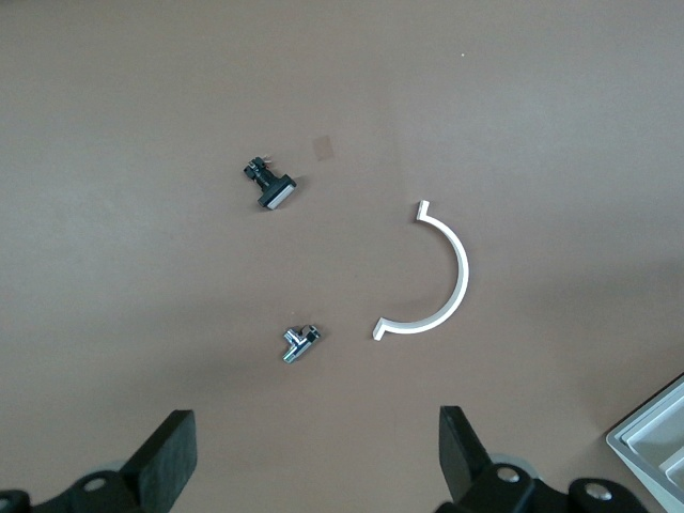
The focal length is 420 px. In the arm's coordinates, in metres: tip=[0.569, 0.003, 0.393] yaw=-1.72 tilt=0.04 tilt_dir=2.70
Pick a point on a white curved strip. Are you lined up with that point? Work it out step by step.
White curved strip: at (442, 314)
Going straight down, the gripper lands at: (341, 270)
Offset right in the picture ~ 0.134 m
Offset up in the picture ~ -0.060 m
Picture right, in the arm's axes = (cos(yaw), sin(yaw)) = (cos(-1.72), sin(-1.72)) = (-0.149, -0.989)
Picture up, in the arm's axes = (-sin(yaw), cos(yaw)) = (0.989, -0.149)
Move = offset right * picture right + offset up * picture up = 0.134 * (-0.149, -0.989) + (-0.060) * (0.989, -0.149) = (-0.079, -0.124) m
New position = tip + move = (0.569, 0.003) + (-0.079, -0.124) = (0.490, -0.121) m
Distance to move = sqrt((-0.079)**2 + (-0.124)**2) = 0.147 m
Lined up (within 0.02 m)? 0.147 >= 0.02, so no
